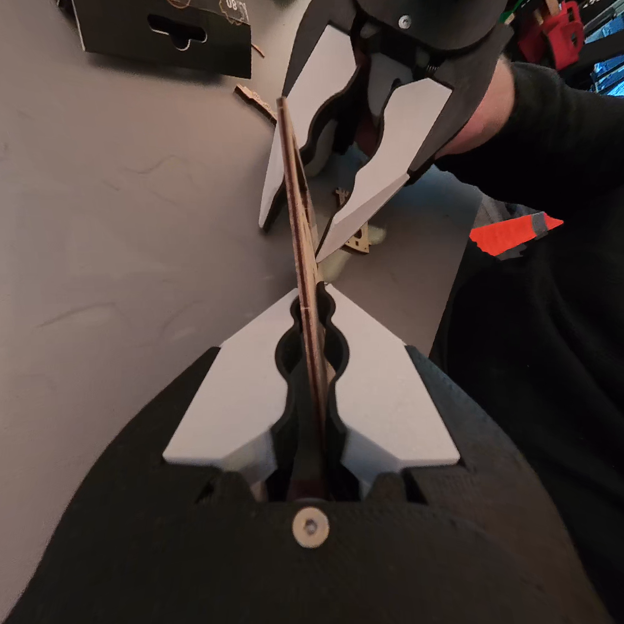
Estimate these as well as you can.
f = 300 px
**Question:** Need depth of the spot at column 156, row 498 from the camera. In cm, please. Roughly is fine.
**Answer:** 6 centimeters.

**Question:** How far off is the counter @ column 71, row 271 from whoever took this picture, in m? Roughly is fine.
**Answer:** 0.12 meters.

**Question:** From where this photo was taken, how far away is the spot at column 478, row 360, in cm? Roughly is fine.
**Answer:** 27 centimeters.

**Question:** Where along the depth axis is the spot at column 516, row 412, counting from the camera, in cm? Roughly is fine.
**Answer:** 24 centimeters.

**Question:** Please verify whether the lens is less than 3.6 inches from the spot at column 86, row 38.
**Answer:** Nope.

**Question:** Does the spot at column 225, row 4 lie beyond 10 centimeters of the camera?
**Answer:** Yep.

